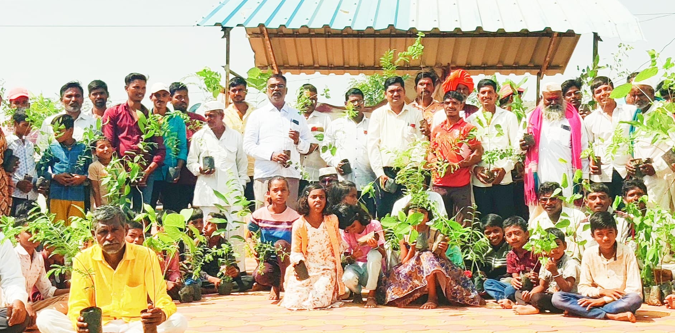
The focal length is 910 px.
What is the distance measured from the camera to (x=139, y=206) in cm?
838

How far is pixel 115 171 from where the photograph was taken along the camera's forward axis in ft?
24.8

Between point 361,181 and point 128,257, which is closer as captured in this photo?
point 128,257

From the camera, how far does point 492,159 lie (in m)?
7.78

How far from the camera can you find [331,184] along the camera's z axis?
24.2ft

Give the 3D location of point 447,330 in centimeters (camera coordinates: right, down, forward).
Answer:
(70, 103, 572)

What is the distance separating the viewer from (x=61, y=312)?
573 cm

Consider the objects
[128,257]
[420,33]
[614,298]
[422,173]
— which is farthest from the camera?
[420,33]

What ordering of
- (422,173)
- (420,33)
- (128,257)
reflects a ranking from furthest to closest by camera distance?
(420,33)
(422,173)
(128,257)

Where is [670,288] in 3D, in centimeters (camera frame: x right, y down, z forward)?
(256, 94, 691)

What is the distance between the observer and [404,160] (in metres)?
7.51

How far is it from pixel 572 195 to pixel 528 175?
0.96 m

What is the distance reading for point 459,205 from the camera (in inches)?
307

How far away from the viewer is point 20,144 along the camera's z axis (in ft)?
26.2

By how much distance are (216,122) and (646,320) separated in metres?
4.24

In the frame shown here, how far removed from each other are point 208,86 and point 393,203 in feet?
6.90

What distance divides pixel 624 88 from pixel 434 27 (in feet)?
12.6

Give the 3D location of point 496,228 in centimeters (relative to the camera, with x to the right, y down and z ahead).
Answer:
(126, 49, 718)

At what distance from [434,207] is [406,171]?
1.23 feet

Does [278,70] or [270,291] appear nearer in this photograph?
[270,291]

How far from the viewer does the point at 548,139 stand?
26.3 ft

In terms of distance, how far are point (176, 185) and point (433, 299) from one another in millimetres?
2927
